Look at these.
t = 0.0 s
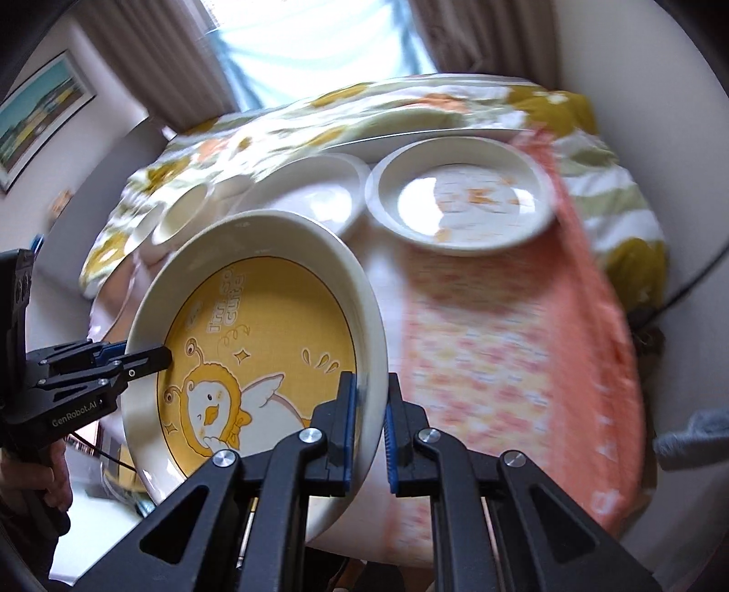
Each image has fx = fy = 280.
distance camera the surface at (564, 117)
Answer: About 412 mm.
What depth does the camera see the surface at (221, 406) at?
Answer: Close to 150 mm.
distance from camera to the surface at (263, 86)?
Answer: The surface at (263, 86) sits about 1095 mm away.
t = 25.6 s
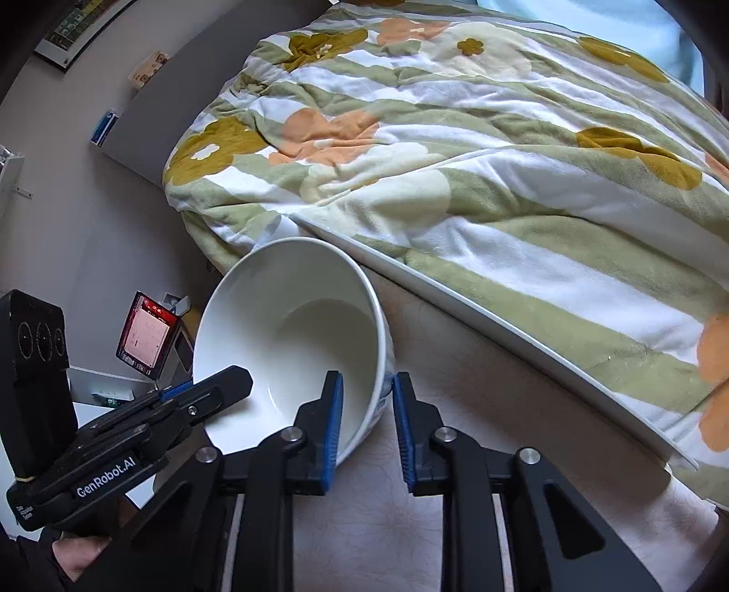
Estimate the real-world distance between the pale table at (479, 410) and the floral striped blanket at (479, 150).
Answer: Just about 352 mm.
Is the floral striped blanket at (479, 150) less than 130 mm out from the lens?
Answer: nope
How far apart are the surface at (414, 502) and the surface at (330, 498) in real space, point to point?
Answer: Straight line: 50 mm.
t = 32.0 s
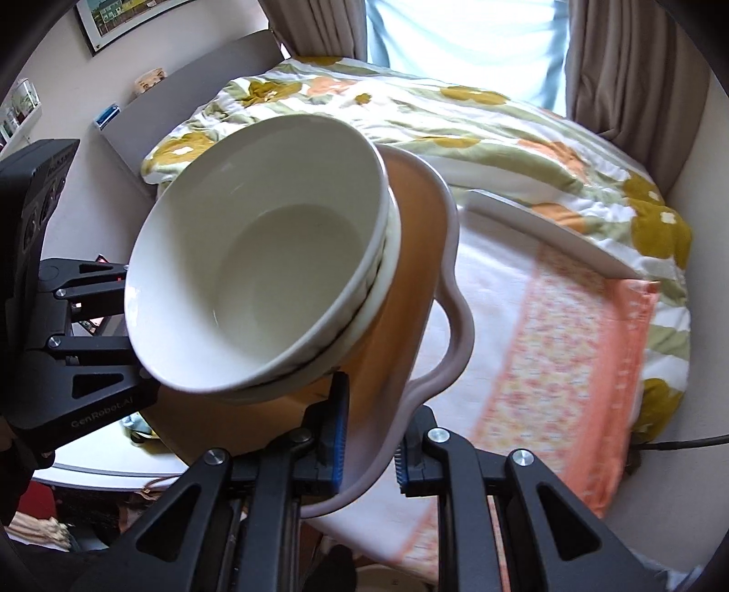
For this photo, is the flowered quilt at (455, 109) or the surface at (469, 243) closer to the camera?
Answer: That would be the surface at (469, 243).
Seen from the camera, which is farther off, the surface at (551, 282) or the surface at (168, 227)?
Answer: That's the surface at (551, 282).
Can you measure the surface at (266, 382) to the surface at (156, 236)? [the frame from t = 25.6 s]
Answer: ~993 mm
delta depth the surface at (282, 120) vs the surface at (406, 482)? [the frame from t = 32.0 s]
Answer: 32 mm.
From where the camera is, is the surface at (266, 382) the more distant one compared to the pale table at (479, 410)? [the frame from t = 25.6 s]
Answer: yep
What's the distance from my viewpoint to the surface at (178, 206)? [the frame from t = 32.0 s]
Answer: It's roughly 102 mm from the lens.
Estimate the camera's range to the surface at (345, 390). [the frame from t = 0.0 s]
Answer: Around 104 mm.
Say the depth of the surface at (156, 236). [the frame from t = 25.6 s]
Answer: About 786 mm from the camera.
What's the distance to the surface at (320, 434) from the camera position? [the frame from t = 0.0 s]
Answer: Estimated at 79 mm.
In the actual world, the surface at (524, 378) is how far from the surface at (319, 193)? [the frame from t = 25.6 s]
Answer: 431 mm
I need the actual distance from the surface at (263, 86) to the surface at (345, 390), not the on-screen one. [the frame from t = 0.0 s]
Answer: 1702 mm
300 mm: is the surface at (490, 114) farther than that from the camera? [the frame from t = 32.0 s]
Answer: yep
